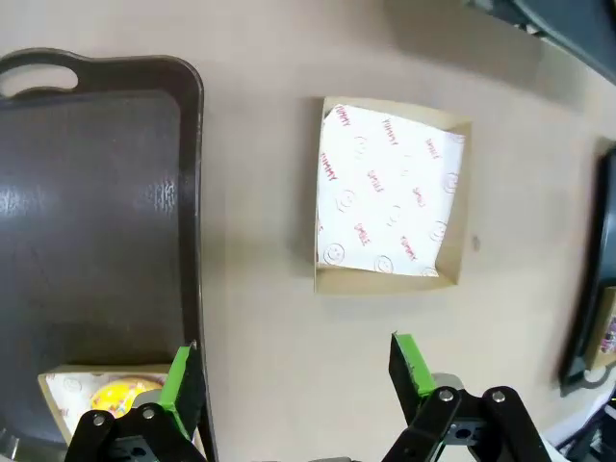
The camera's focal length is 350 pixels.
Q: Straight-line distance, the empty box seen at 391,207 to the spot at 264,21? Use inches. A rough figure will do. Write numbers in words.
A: seven inches
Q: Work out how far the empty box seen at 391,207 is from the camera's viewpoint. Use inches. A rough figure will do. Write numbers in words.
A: eleven inches
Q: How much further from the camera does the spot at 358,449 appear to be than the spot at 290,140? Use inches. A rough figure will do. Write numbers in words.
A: three inches
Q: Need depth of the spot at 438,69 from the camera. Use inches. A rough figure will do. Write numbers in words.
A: eleven inches
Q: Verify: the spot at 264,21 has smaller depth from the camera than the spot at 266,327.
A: yes
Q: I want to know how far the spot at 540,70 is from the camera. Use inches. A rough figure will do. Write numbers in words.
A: twelve inches
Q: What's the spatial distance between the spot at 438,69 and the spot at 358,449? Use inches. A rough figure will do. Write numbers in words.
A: sixteen inches
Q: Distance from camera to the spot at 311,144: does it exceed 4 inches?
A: yes
